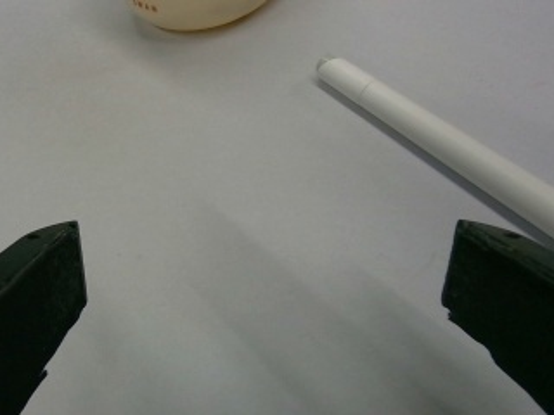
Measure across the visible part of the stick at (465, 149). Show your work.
Real span ~ 1.3 cm
Endpoints: (453, 169), (472, 138)
Span in pixels = sqrt((472 - 453)**2 + (169 - 138)**2) = 36 px
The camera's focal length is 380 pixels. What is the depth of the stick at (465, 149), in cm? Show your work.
Depth = focal length * real span / span in pixels = 380 * 1.3 / 36 = 13.7 cm
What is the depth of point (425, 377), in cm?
11.1
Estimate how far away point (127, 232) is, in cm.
15.6
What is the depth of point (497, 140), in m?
0.146
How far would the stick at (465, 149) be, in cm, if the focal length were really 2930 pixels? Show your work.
Depth = focal length * real span / span in pixels = 2930 * 1.3 / 36 = 105.8 cm
